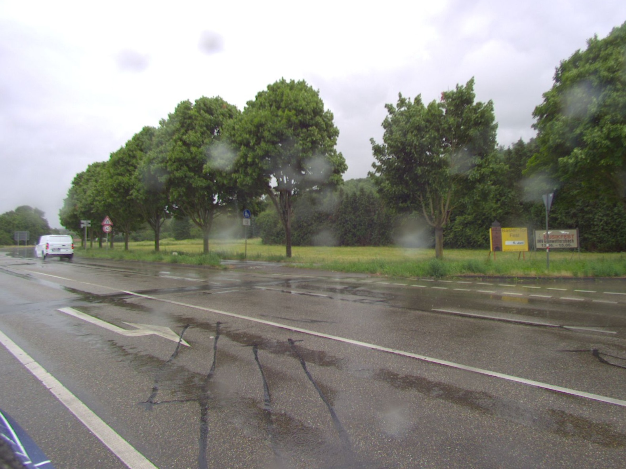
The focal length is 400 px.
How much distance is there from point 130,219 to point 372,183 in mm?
32825

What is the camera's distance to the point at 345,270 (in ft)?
57.8

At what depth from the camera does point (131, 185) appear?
114ft

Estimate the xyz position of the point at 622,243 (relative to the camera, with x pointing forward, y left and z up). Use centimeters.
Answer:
(3454, -2760, -77)

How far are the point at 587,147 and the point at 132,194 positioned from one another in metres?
32.8

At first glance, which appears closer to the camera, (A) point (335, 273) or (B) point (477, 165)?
(A) point (335, 273)

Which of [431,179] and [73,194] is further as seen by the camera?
[73,194]

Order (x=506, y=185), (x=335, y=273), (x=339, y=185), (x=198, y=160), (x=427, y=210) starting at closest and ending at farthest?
(x=335, y=273) → (x=427, y=210) → (x=339, y=185) → (x=198, y=160) → (x=506, y=185)

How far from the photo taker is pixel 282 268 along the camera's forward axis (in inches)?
787

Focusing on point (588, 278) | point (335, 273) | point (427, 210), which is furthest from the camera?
point (427, 210)

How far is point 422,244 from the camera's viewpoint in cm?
4968

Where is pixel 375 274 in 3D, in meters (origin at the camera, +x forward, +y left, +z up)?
(16.58, -2.66, -1.64)

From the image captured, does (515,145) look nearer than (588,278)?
No

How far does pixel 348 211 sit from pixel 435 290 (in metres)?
45.9

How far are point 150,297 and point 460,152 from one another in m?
16.2

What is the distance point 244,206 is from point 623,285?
23.2m

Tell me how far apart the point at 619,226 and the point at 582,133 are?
1125 inches

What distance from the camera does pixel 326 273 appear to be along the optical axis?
17.8 m

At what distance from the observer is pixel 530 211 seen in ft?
135

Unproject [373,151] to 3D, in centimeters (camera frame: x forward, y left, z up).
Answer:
(2124, -330, 435)

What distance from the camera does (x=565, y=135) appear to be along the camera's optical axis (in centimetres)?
1879

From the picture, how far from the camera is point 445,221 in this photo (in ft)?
66.9

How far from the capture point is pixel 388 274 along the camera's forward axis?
1621 cm
